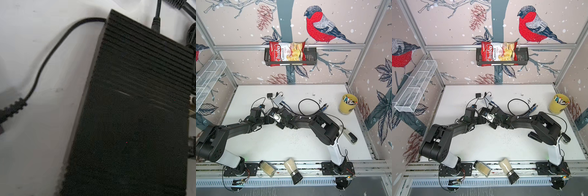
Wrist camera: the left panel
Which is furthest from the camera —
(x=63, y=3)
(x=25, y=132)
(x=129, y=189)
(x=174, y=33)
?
(x=174, y=33)

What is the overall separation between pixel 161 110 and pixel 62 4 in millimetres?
98

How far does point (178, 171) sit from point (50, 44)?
0.112 metres

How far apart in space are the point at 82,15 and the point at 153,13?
0.064m

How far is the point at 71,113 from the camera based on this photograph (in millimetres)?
125

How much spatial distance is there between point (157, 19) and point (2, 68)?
11.6 cm

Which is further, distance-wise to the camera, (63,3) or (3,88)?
(63,3)

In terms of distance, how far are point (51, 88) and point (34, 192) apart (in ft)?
0.187

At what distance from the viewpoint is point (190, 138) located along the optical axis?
117 millimetres

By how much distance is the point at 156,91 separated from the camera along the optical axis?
11.3cm

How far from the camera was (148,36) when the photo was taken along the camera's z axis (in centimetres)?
12.1

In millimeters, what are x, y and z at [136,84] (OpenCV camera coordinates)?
(24, -8, 111)

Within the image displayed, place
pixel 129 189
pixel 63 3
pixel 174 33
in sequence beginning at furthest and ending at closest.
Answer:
pixel 174 33, pixel 63 3, pixel 129 189

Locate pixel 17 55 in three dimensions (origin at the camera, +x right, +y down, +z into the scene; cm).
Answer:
(-4.8, -2.5, 12.5)

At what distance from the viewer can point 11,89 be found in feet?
0.392

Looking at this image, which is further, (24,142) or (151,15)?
(151,15)

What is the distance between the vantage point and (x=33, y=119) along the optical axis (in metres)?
0.119

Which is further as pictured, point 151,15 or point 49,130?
point 151,15

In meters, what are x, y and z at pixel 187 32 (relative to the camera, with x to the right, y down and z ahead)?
(0.086, -0.059, 0.166)

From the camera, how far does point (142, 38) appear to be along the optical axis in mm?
119

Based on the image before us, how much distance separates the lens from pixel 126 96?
108 mm

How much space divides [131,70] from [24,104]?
0.066 m

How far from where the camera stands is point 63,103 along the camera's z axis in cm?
12.5
